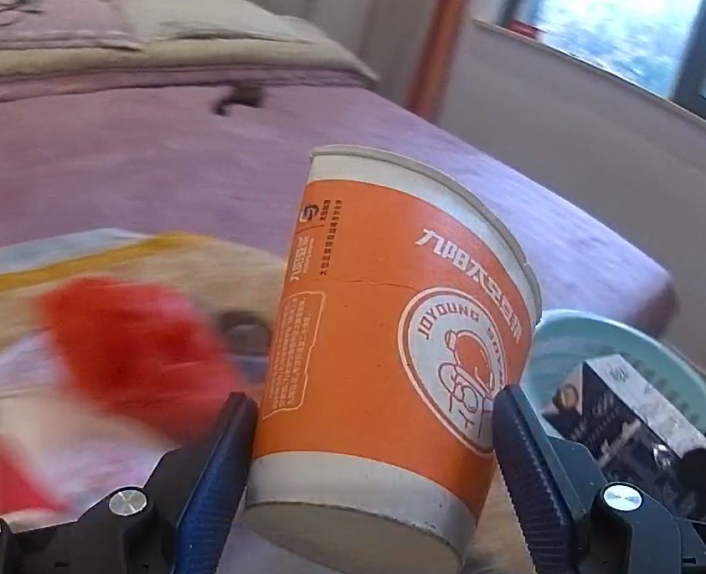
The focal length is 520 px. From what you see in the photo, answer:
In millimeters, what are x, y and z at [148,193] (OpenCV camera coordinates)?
(-374, -167, 879)

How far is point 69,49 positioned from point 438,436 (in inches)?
61.70

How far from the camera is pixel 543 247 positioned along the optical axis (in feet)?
3.595

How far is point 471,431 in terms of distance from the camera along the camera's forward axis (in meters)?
0.104

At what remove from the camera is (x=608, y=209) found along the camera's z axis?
6.246 feet

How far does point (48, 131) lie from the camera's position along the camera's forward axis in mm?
1007

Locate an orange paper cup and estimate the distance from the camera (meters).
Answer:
(399, 364), 0.102 meters

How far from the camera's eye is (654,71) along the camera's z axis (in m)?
1.705

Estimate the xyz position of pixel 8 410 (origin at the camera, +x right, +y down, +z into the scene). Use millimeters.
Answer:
(-145, 52, 177)

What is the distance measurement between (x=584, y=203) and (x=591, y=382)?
198.9 centimetres

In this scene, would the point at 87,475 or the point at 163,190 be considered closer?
the point at 87,475

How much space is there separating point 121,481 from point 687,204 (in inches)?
79.73

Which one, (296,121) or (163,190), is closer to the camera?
(163,190)

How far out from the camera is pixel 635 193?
180.0 cm

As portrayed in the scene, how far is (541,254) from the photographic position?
1.065 m

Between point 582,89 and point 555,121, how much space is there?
19.2 centimetres

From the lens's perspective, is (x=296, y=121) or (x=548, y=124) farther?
(x=548, y=124)

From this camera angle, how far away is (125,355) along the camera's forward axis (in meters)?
0.199
